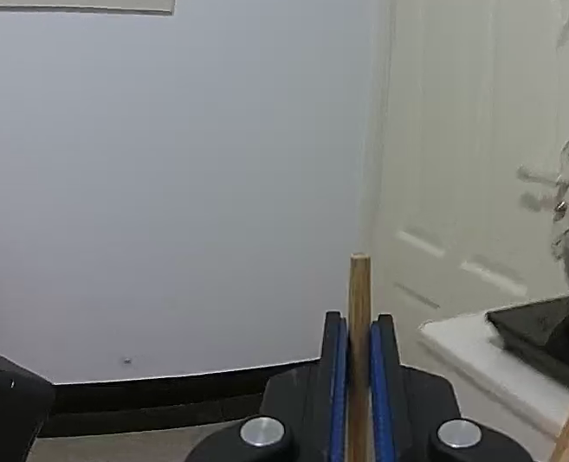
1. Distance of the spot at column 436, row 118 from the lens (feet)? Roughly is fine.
Around 5 ft.
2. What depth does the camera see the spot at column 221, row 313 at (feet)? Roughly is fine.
It's roughly 6 ft from the lens.
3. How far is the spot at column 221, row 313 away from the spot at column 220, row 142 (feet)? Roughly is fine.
Roughly 2 ft.
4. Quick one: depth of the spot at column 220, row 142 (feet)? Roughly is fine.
It's 5 ft away.
